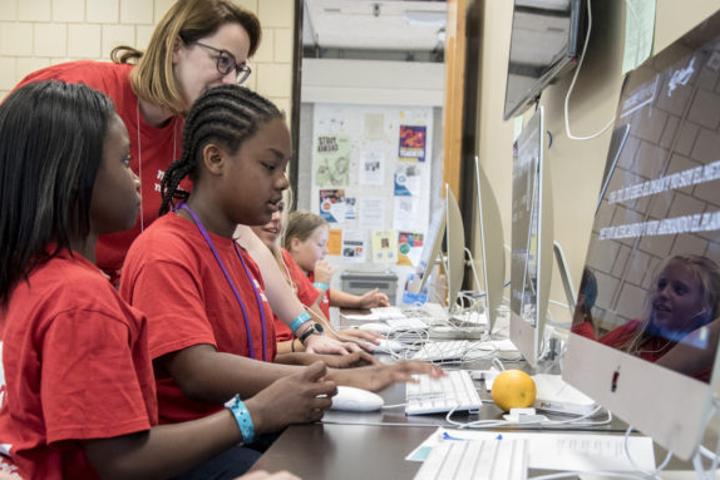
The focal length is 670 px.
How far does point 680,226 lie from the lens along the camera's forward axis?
0.64 metres

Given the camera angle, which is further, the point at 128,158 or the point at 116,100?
the point at 116,100

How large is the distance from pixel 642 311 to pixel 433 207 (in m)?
5.45

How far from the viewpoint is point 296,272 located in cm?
283

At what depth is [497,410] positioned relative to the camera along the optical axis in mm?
1085

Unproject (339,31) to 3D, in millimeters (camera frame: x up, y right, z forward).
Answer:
(1834, -182, 5915)

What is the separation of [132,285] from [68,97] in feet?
1.14

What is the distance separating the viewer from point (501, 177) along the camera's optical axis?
2.90 metres

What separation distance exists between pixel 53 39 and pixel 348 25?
8.04ft

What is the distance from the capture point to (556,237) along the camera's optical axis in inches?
76.0

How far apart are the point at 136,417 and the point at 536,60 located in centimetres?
153

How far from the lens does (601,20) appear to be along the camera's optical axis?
1.62 m

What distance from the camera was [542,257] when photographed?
108cm

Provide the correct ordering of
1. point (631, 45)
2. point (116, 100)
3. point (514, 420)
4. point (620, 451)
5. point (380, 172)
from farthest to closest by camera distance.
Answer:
1. point (380, 172)
2. point (116, 100)
3. point (631, 45)
4. point (514, 420)
5. point (620, 451)

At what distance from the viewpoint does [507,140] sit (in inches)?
113

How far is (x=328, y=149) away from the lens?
6.15 meters

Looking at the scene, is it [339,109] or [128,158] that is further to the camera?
[339,109]

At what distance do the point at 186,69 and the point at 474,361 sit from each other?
1001mm

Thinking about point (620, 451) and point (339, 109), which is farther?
point (339, 109)

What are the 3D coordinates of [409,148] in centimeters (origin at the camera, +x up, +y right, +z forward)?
(84, 45, 615)

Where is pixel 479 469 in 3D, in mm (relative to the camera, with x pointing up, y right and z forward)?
(-242, 126, 713)

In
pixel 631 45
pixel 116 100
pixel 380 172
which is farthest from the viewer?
pixel 380 172

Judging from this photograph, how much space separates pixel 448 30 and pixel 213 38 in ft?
8.18
